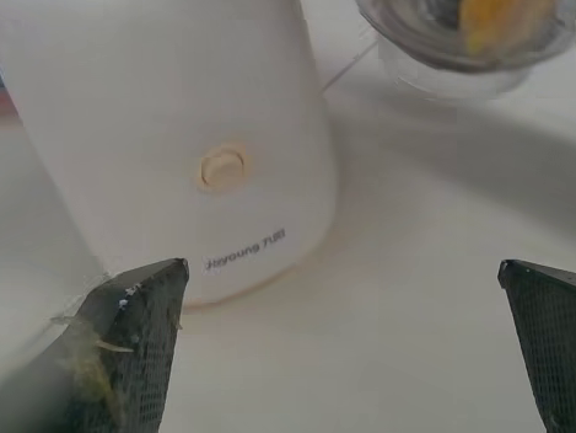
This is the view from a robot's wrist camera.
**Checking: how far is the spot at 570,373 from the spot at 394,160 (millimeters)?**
roughly 228 millimeters

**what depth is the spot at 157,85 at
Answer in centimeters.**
roughly 16.2 centimeters

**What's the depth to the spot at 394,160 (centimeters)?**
roughly 29.3 centimeters

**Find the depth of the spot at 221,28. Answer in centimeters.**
roughly 16.0 centimeters

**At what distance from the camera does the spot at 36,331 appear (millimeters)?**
roughly 239 millimeters

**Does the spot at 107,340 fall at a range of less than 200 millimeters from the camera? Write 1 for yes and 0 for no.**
1

